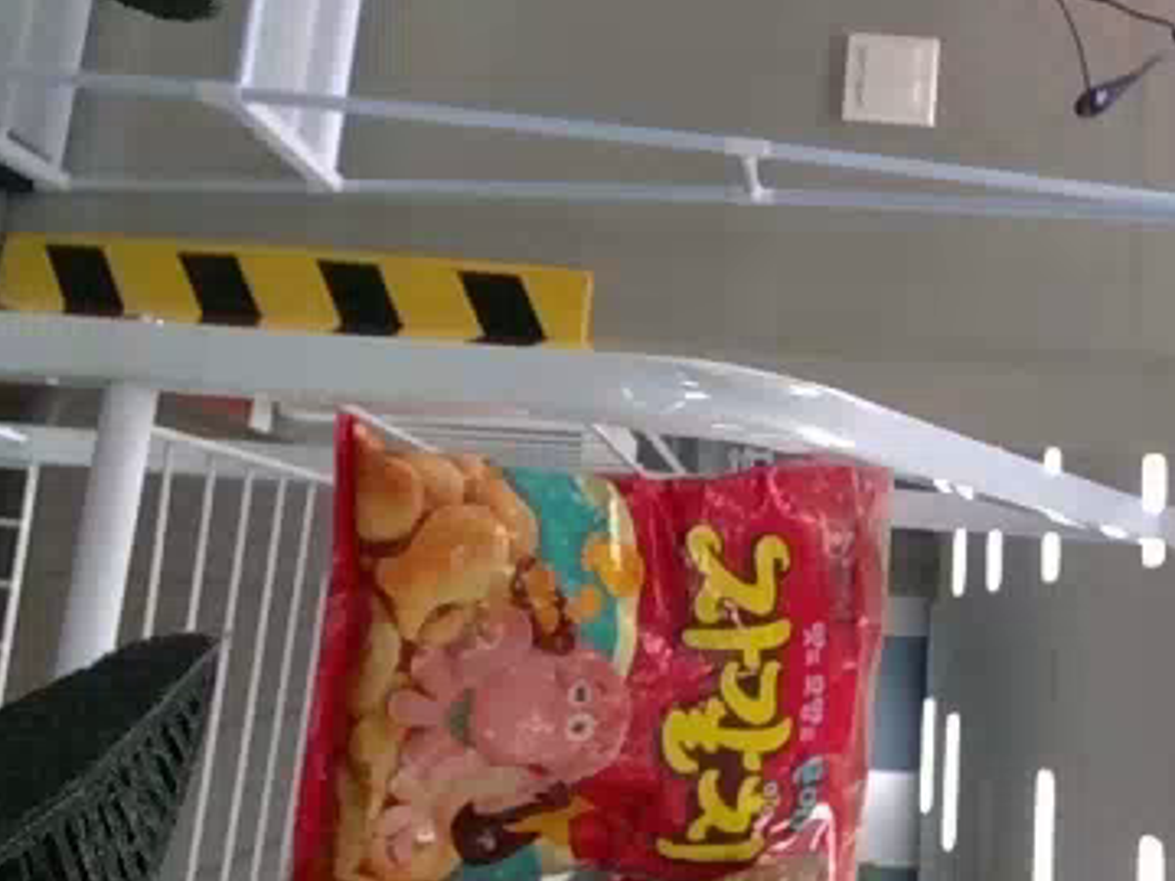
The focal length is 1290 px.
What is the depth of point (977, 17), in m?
1.70
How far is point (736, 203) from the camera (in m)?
1.66
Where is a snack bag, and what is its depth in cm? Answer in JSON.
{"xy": [611, 677], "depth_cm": 44.7}
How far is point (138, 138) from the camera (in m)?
1.78
